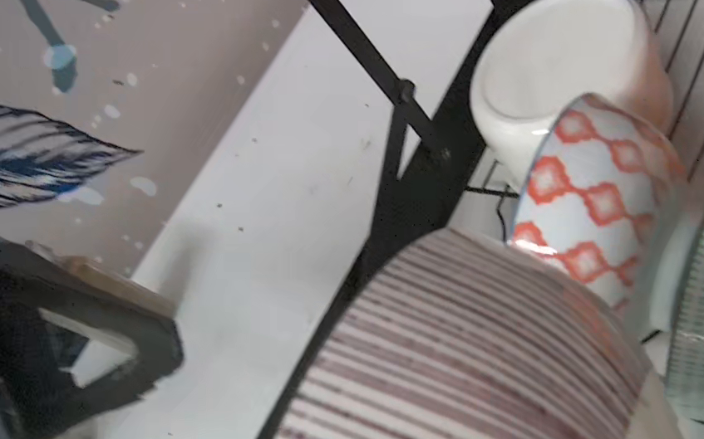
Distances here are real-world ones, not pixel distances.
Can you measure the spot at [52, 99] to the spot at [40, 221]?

11.4 centimeters

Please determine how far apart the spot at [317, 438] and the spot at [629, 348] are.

5.0 centimeters

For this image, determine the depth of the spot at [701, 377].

15.6 centimeters

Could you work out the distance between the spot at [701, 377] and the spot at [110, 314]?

18.7 centimeters

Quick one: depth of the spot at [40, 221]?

66.8 centimeters

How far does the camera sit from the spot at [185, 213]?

64.8 centimeters

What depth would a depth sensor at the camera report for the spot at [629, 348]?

8.0 centimeters

